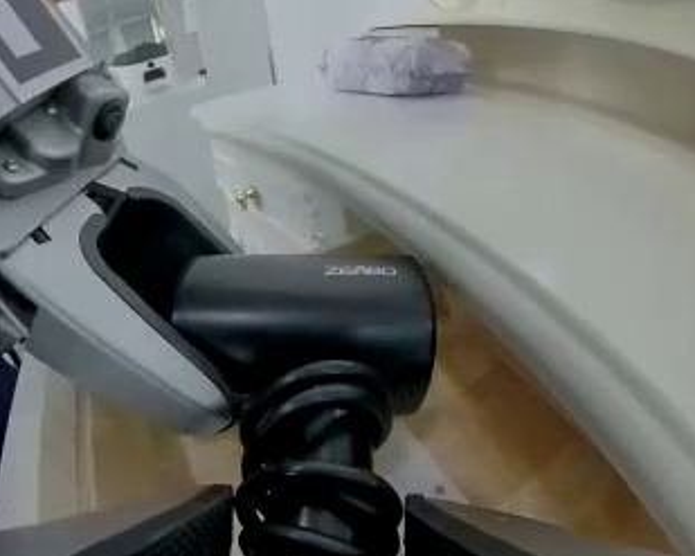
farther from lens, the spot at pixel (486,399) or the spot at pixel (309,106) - The spot at pixel (309,106).
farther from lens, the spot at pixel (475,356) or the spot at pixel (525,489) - The spot at pixel (475,356).
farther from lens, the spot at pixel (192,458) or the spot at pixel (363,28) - The spot at pixel (363,28).
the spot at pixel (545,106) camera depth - 31.9 cm.
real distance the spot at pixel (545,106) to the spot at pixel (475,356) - 27.4 cm.
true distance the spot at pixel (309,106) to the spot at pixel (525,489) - 39.5 cm.
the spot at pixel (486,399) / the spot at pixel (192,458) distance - 20.3 cm.
